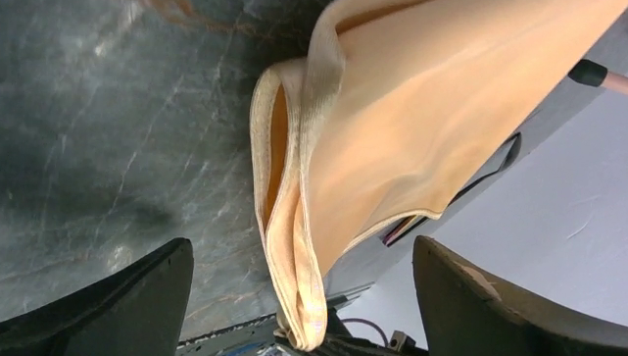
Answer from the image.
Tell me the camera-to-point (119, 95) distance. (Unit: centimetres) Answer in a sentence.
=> Point (119, 95) has a depth from the camera of 8.7 centimetres.
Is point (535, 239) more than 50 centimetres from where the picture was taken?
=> Yes
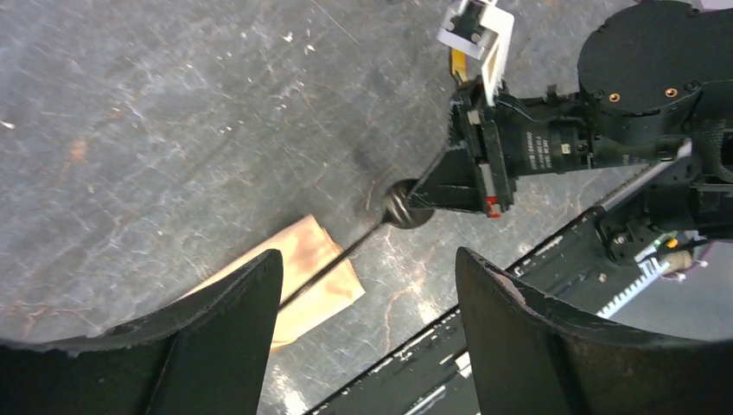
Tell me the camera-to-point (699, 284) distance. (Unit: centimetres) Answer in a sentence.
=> Point (699, 284) has a depth from the camera of 52.7 centimetres.
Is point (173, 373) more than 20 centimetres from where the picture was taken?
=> No
